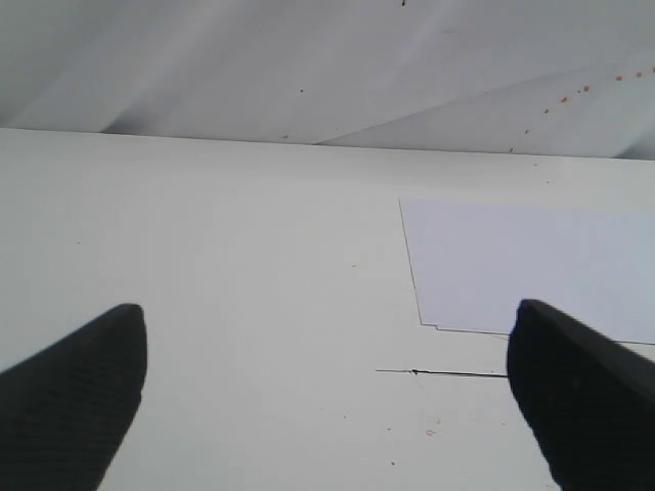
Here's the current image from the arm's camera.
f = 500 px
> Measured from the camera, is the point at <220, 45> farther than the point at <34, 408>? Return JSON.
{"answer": true}
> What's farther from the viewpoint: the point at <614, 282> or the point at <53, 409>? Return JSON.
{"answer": "point at <614, 282>"}
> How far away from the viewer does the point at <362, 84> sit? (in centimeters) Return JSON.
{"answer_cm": 65.4}
